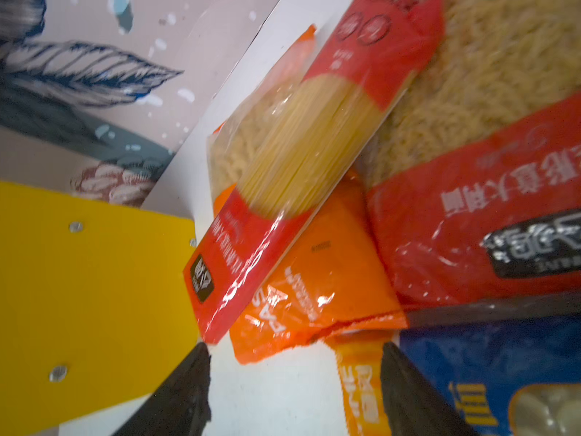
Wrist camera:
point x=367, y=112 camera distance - 15.7 centimetres
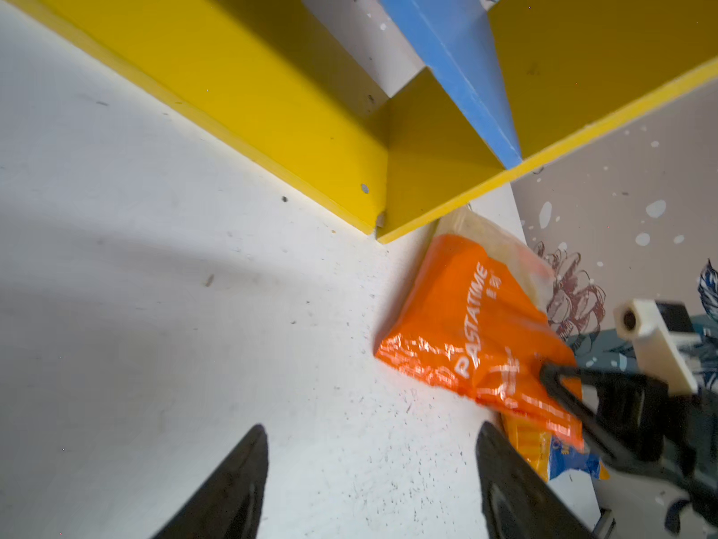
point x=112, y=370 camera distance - 14.1 centimetres
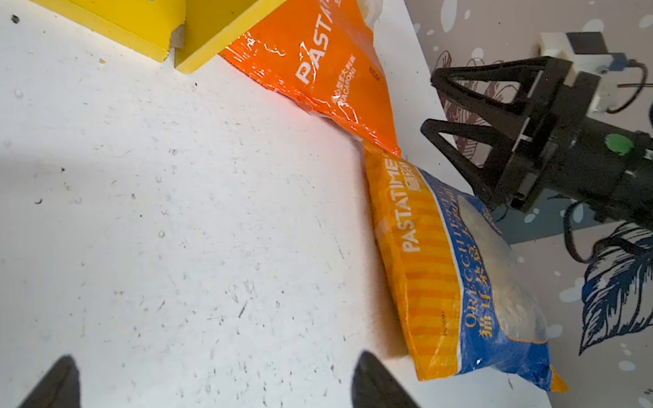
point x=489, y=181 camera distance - 41.1 centimetres
